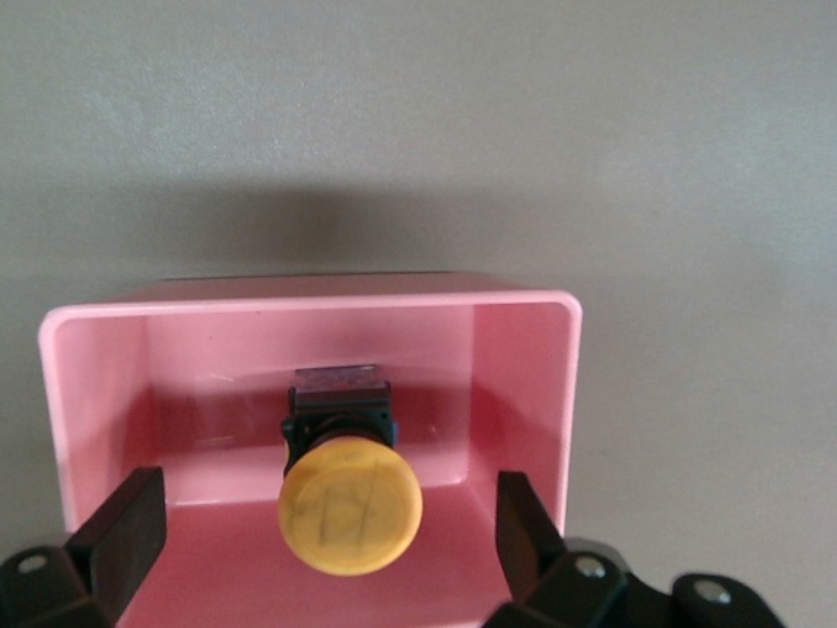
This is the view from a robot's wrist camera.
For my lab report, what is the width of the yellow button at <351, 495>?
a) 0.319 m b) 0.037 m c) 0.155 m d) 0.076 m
b)

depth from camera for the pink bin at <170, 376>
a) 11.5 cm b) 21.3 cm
b)

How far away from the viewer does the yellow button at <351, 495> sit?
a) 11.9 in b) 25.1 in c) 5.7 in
c)

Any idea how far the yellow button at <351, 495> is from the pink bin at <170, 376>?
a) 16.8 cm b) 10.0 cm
b)

